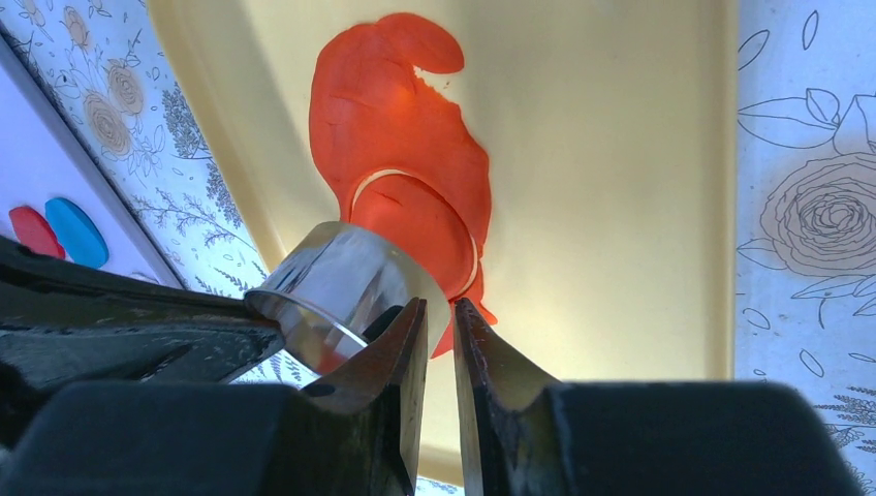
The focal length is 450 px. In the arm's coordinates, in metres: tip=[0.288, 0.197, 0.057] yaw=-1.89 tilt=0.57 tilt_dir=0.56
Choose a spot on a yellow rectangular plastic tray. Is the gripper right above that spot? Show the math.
Yellow rectangular plastic tray: at (591, 90)
Going straight down, the gripper lands at: (494, 241)
Offset right in the image ~ 0.031 m
Offset up in the image ~ 0.064 m
Image right, in the arm's axes = (cos(yaw), sin(yaw)) = (cos(-1.89), sin(-1.89)) = (-0.314, -0.949)
Image up, in the arm's axes = (-sin(yaw), cos(yaw)) = (0.949, -0.314)
Move = offset right * image right + offset up * image up = 0.031 * (-0.314, -0.949) + 0.064 * (0.949, -0.314) = (0.051, -0.050) m
New position = tip + move = (0.288, 0.197) + (0.051, -0.050) = (0.339, 0.147) m
Distance to move = sqrt(0.051**2 + (-0.050)**2) = 0.071 m
Lined up (within 0.02 m)? 0.071 >= 0.02, so no
